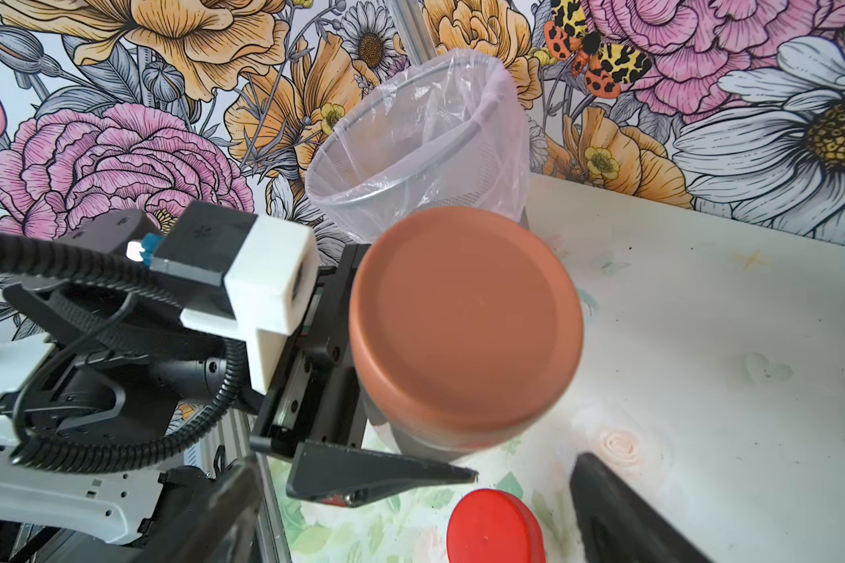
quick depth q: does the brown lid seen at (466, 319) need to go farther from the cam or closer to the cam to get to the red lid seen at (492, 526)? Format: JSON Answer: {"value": "farther"}
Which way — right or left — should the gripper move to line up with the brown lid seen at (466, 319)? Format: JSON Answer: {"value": "right"}
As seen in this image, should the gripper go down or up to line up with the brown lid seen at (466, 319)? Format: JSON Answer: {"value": "up"}
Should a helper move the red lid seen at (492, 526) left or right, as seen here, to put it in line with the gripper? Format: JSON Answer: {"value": "left"}
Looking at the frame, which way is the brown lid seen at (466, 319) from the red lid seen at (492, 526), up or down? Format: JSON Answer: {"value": "up"}
